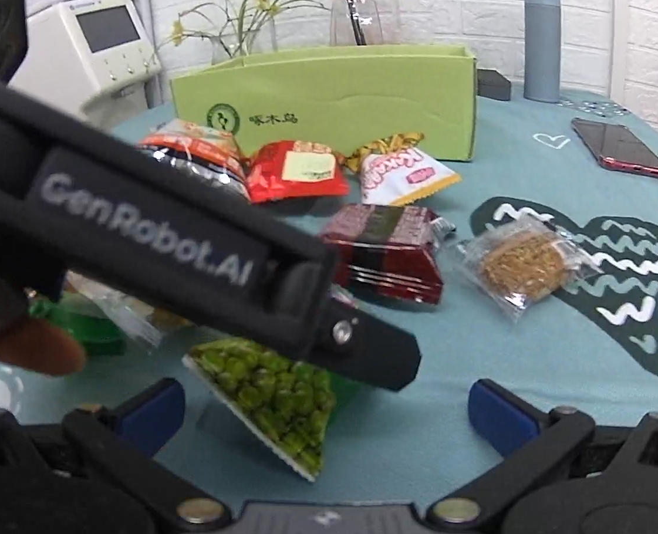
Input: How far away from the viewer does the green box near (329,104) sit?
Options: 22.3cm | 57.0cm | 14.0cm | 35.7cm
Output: 35.7cm
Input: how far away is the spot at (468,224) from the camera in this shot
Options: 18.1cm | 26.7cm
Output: 26.7cm
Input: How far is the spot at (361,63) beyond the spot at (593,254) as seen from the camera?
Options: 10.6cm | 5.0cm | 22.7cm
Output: 10.6cm
